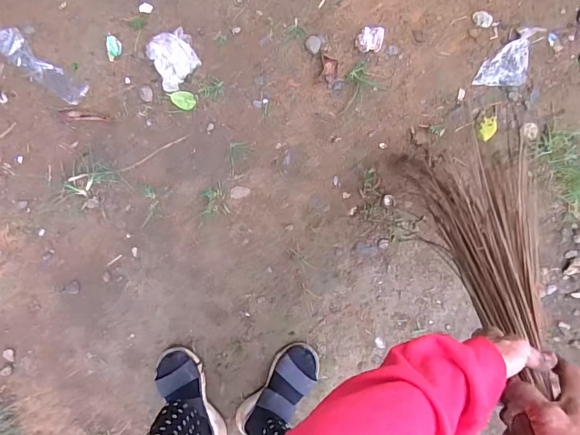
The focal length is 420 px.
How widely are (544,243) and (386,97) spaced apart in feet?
1.554

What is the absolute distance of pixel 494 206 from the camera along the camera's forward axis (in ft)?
3.043

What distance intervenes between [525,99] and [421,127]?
0.232 metres

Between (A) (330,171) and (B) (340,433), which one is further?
(A) (330,171)

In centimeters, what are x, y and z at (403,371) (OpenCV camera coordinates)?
(8.3, 11.3, 30.8)

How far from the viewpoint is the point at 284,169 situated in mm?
930

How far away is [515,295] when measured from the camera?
3.008 feet

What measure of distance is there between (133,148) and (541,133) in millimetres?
886

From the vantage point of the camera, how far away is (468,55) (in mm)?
912

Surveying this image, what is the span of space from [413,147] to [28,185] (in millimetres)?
851

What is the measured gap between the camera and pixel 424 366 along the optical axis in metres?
0.322

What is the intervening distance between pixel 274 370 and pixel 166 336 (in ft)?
0.813

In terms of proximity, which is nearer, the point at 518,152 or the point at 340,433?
the point at 340,433

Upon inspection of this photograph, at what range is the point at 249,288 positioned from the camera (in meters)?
0.929

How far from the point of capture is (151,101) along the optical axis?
92.9 cm

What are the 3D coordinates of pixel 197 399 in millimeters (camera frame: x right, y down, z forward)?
(-196, 383, 889)

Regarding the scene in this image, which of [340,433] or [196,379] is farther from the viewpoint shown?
[196,379]

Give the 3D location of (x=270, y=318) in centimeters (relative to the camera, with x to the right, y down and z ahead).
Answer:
(-4.4, 22.4, 92.9)

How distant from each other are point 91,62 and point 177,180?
322 mm

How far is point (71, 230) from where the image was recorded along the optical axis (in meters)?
0.932

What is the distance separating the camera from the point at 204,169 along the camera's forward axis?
926mm
